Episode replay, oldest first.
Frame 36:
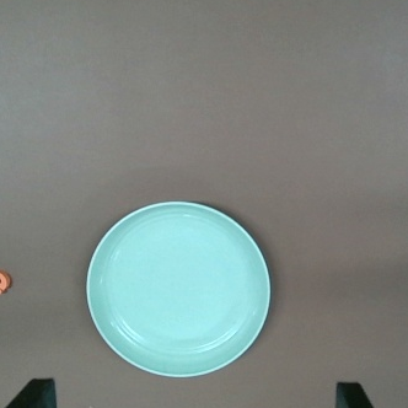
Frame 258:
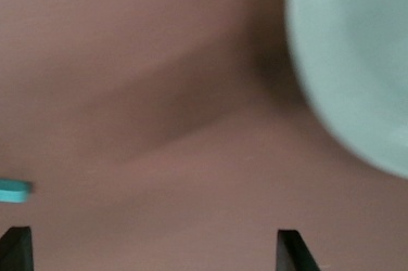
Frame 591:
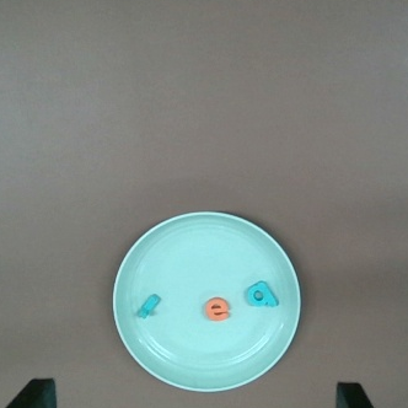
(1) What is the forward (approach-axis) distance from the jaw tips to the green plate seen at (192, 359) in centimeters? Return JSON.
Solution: {"answer_cm": 35.5}
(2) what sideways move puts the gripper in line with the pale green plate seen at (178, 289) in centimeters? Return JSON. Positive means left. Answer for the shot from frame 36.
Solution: {"left_cm": 4.5}
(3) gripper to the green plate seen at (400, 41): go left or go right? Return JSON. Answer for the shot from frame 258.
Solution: {"answer": "right"}
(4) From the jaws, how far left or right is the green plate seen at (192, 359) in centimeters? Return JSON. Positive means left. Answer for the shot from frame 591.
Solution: {"left_cm": 3.0}
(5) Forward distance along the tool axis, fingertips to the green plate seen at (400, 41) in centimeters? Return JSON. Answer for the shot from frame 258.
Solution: {"answer_cm": 4.1}
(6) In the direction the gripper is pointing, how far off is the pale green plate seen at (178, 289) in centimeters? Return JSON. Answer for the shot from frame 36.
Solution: {"answer_cm": 36.7}
